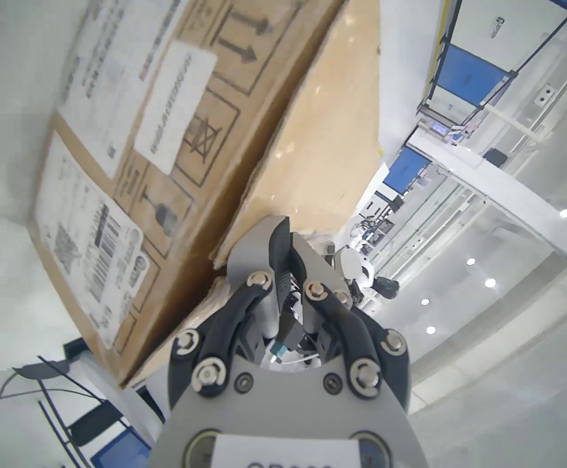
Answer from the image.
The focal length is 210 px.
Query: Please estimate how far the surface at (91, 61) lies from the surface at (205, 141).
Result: 0.104 meters
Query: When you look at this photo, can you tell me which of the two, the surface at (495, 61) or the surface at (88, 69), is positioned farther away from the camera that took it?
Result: The surface at (495, 61)
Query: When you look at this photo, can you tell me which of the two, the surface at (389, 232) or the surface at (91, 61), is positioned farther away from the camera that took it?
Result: The surface at (389, 232)
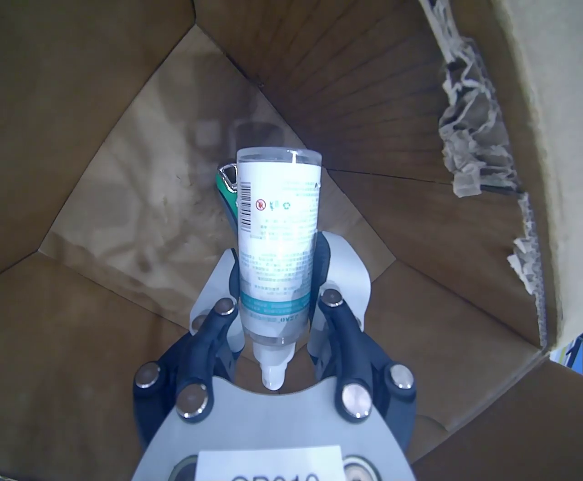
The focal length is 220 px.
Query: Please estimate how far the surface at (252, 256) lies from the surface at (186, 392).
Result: 0.059 meters
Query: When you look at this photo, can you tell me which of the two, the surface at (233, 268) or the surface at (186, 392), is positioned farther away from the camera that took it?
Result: The surface at (233, 268)
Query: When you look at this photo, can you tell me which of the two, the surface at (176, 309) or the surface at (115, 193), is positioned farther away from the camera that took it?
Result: The surface at (176, 309)
